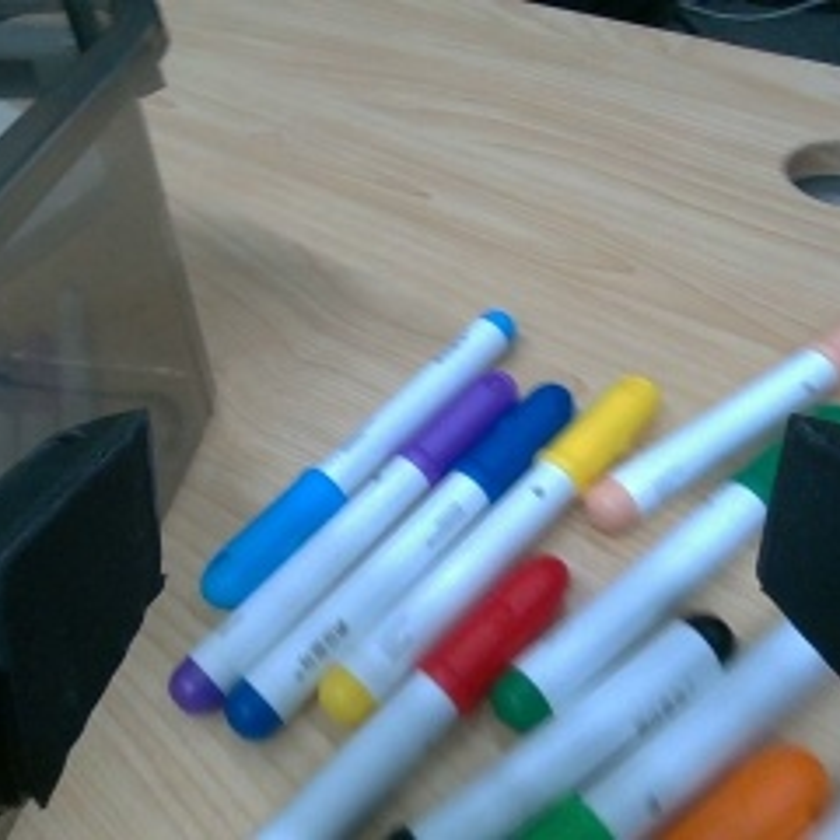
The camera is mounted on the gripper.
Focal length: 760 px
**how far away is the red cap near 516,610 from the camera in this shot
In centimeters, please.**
19.0 cm.

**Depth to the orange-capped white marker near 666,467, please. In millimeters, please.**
I'd estimate 214 mm.

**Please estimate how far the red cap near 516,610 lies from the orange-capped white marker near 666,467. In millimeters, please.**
Looks like 63 mm.

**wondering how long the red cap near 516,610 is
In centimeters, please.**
I'd guess 4.5 cm.

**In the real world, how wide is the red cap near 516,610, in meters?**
The red cap near 516,610: about 0.016 m.

